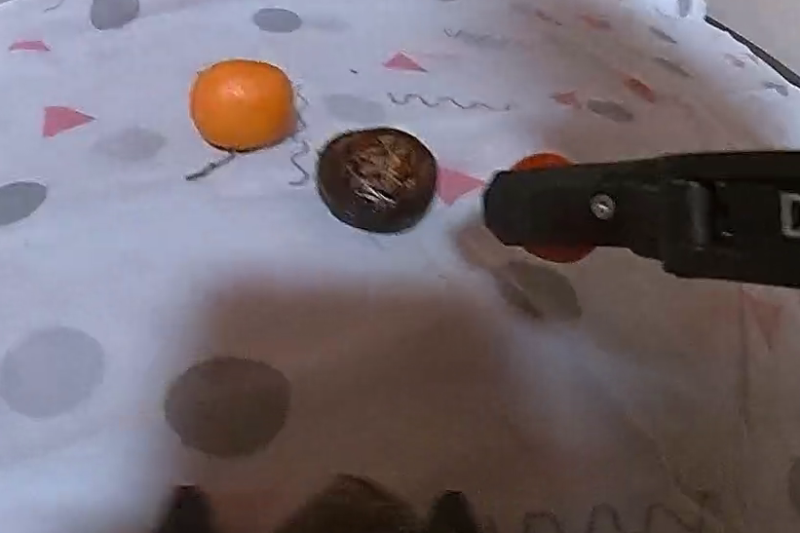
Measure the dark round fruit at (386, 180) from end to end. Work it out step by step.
True span: about 3.9 cm
Edge pixels: (317, 180), (436, 180)
Apparent span = 436 - 317 = 119 px
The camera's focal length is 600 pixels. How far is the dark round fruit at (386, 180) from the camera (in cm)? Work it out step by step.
Distance = focal length * true span / apparent span = 600 * 3.9 / 119 = 19.7 cm
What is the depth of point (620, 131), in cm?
27.6
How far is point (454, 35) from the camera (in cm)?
34.1
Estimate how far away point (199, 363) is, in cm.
15.2
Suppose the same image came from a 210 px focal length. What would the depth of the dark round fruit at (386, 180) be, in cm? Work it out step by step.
Distance = focal length * true span / apparent span = 210 * 3.9 / 119 = 6.9 cm
